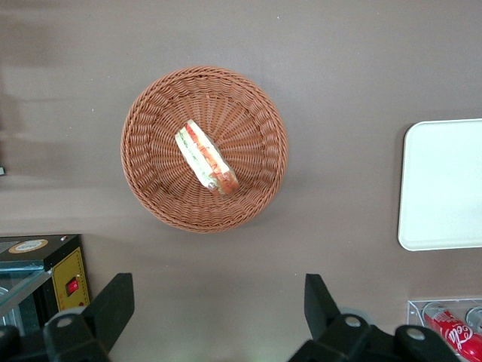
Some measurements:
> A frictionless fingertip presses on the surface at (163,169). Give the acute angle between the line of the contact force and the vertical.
~13°
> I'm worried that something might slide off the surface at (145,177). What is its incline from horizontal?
~56°
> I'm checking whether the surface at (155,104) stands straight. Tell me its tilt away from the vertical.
~44°
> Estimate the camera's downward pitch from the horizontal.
~78°
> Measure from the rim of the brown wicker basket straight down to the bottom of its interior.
~5.1 cm
